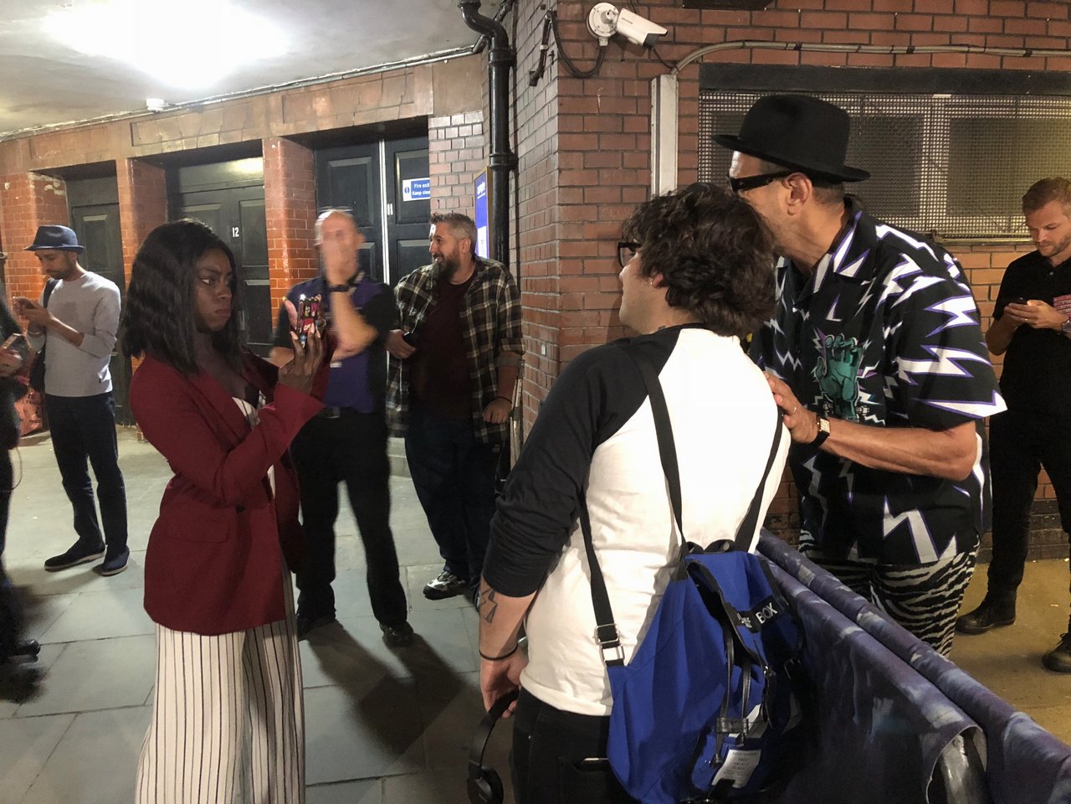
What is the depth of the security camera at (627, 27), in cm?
346.7
